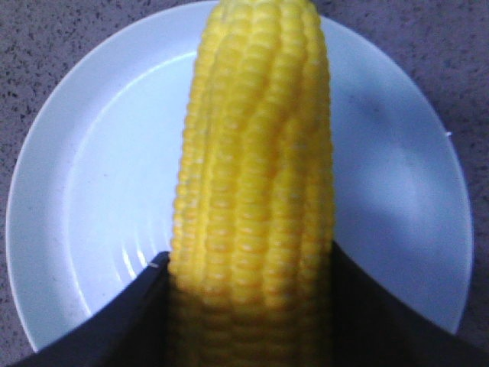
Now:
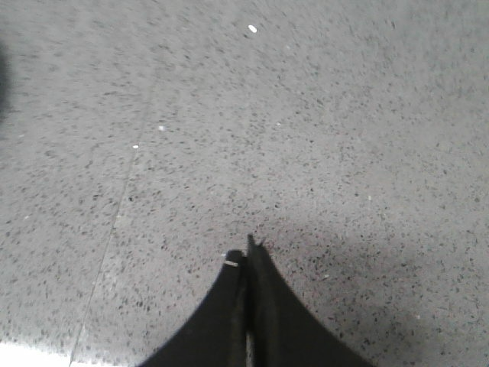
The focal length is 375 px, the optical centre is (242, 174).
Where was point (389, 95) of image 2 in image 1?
out of view
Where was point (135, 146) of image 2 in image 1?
out of view
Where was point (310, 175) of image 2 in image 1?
out of view
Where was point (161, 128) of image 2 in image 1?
out of view
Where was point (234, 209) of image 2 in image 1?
out of view
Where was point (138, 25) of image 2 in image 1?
out of view
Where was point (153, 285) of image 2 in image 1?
out of view
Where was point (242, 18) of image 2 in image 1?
out of view
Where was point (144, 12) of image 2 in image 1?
out of view
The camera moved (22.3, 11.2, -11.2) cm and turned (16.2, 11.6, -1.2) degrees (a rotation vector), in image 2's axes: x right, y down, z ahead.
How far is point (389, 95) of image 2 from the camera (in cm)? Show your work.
In image 1: out of view, so can't triangulate
Estimated depth: about 29.4 cm
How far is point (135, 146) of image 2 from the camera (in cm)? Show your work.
In image 1: out of view, so can't triangulate
Estimated depth: about 26.4 cm
